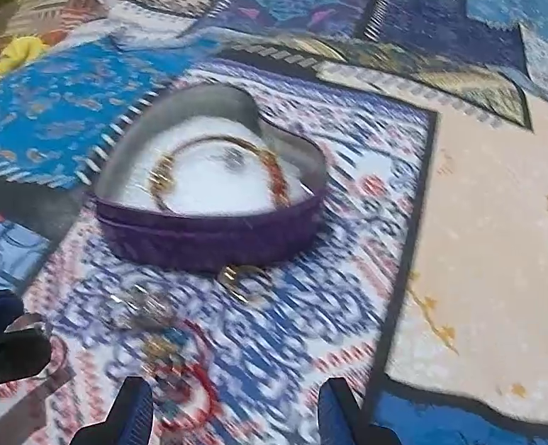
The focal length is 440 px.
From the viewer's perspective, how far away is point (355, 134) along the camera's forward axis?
0.255m

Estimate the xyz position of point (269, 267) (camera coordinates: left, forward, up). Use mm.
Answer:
(2, 189, -19)

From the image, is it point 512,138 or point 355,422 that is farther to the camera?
point 512,138

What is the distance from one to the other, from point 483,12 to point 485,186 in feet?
1.534

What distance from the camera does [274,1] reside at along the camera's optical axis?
52.9 centimetres

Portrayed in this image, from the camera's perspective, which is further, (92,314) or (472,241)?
(472,241)

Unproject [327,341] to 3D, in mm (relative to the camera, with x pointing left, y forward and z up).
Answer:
(-21, 159, -44)

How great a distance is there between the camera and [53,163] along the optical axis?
0.812ft

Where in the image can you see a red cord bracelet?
[190, 380]

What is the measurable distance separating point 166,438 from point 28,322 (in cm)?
7.2

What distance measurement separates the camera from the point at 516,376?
0.153 meters

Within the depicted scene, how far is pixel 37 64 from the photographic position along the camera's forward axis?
13.70 inches

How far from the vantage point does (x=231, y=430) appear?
132 mm

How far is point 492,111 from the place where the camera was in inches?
11.34

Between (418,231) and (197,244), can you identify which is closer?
(197,244)

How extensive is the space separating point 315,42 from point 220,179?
0.631ft

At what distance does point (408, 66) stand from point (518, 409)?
257 mm

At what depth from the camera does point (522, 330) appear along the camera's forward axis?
169 mm
